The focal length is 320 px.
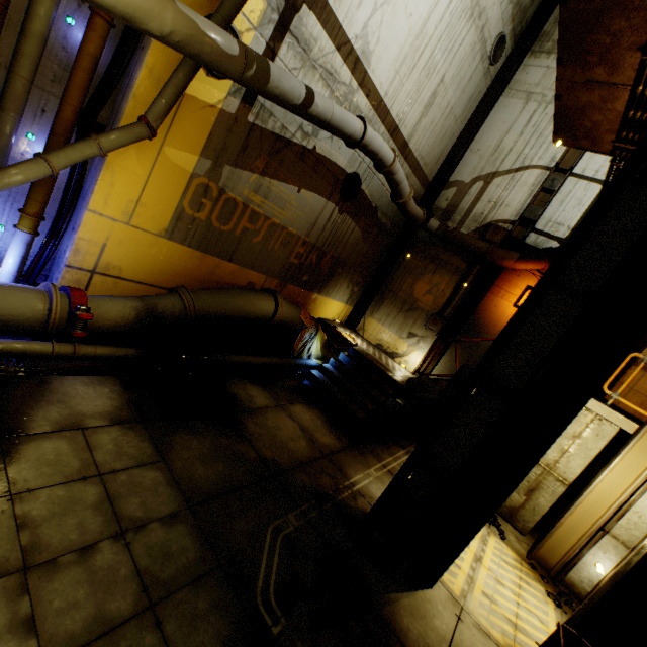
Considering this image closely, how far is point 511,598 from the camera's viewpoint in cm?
550

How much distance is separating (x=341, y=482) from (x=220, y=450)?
229cm

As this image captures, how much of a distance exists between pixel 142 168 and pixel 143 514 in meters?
5.32

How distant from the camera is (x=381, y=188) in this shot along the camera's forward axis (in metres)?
10.3

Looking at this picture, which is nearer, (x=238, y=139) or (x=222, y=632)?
(x=222, y=632)

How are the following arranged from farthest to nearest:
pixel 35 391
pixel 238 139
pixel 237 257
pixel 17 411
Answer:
pixel 237 257 → pixel 238 139 → pixel 35 391 → pixel 17 411

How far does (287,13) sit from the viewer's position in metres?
5.84

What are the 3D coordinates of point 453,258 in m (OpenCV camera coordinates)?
(4.57, -2.30, 11.39)

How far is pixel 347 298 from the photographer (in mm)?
12422

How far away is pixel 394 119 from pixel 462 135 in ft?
13.7

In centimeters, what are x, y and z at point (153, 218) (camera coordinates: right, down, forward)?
(-324, -199, 615)

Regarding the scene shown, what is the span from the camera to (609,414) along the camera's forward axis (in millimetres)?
7145

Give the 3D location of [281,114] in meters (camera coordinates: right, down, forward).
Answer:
(-0.88, -4.37, 6.77)

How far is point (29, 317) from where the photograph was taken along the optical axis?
4535mm

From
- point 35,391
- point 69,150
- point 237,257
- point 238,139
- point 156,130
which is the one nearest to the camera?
point 35,391

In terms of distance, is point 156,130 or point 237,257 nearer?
point 156,130

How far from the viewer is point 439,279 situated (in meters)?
11.6

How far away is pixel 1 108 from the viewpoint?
4238mm

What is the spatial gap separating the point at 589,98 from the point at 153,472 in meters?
9.43

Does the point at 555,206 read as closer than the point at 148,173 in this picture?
No

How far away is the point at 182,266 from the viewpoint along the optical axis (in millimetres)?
7078

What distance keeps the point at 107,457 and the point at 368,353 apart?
799 centimetres

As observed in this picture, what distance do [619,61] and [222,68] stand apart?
6077 mm
